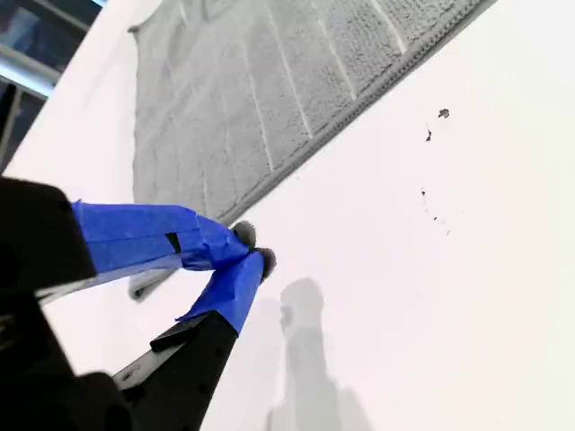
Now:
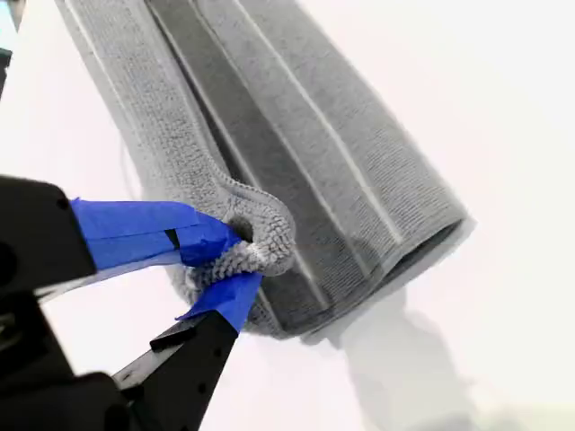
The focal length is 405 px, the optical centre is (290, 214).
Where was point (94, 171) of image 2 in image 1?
[108, 117]
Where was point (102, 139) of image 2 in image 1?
[124, 91]
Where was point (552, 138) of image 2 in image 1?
[428, 106]
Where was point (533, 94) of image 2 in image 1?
[426, 66]
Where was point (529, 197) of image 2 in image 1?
[392, 157]
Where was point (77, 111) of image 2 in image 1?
[118, 67]
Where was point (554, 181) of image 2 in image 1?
[417, 144]
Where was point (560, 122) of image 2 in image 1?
[438, 91]
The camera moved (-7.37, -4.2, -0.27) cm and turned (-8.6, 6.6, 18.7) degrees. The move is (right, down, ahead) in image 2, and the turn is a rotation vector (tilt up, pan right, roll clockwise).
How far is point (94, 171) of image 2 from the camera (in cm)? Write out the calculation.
Same point in image 1: (108, 117)
Lens distortion: small
With the camera's turn undone = (108, 117) rotated by (8.6, -6.6, -18.7) degrees = (6, 122)
Disparity in x = 6 - 94 = -88 px
Pixels from centre = 6 - 290 = -284 px
Depth = (focal length * move right - pixels from centre * move ahead) / disparity = (405 * (-7.37) - (-284) * (-0.27)) / (-88) = (-2984.85 - 76.68) / (-88) = -3061.53 / (-88) = 34.8 cm
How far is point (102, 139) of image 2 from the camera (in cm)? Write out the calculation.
Same point in image 1: (124, 91)
Lens distortion: small
With the camera's turn undone = (124, 91) rotated by (8.6, -6.6, -18.7) degrees = (11, 88)
Disparity in x = 11 - 102 = -91 px
Pixels from centre = 11 - 290 = -279 px
Depth = (focal length * move right - pixels from centre * move ahead) / disparity = (405 * (-7.37) - (-279) * (-0.27)) / (-91) = (-2984.85 - 75.33) / (-91) = -3060.18 / (-91) = 33.6 cm
